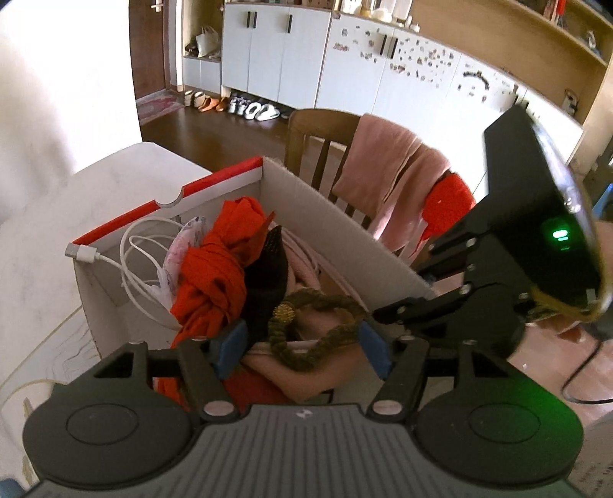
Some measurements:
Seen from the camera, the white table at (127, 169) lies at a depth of 403 mm.
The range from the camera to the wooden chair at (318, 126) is 586 mm.
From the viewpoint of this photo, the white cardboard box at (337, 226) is 240 mm away.
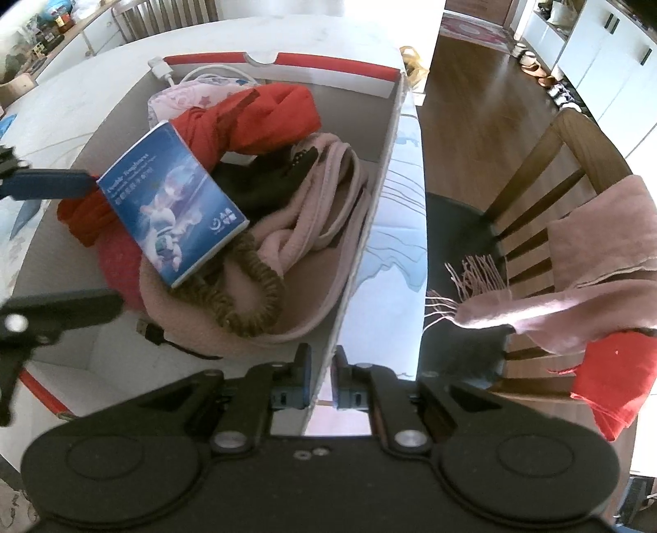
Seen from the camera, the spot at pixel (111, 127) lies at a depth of 171 mm.
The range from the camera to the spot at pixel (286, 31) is 360 mm.
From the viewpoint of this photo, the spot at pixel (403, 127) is 282 mm away.
